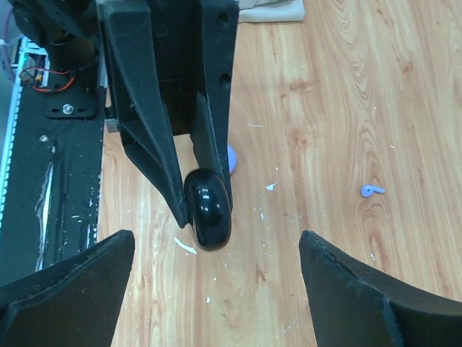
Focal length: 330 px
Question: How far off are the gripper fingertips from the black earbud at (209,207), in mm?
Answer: About 30 mm.

